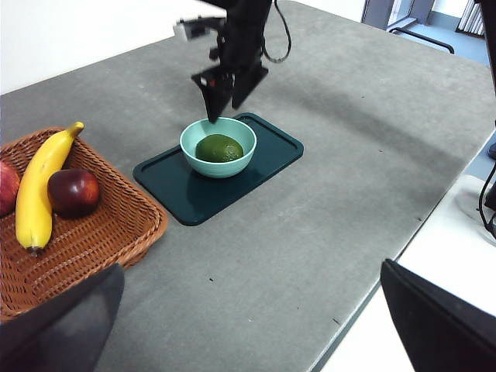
Operator: To grab the olive-green avocado, do I steer left or right?
Robot: left
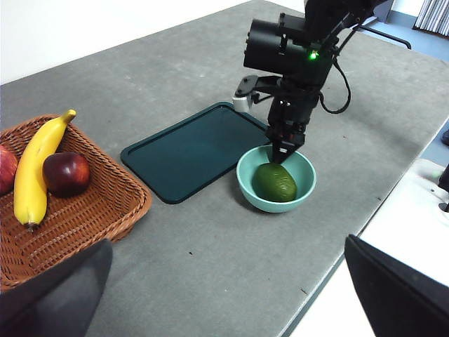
Operator: To grab the teal bowl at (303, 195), do I steer left or right?
Robot: right
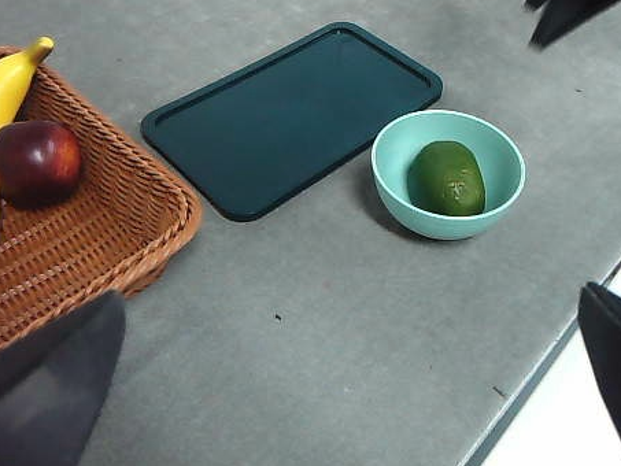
Operator: To grab the wicker basket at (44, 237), do I steer left or right?
Robot: left
